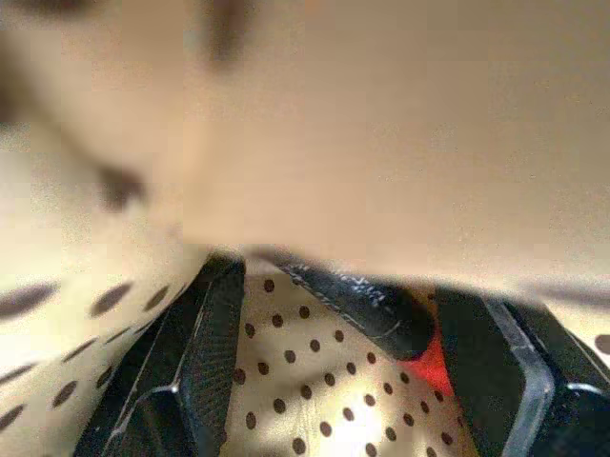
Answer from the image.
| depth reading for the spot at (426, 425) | 105 millimetres |
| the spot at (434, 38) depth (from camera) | 45 millimetres |
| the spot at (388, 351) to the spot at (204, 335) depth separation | 30 millimetres |
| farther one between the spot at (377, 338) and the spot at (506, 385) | the spot at (377, 338) |
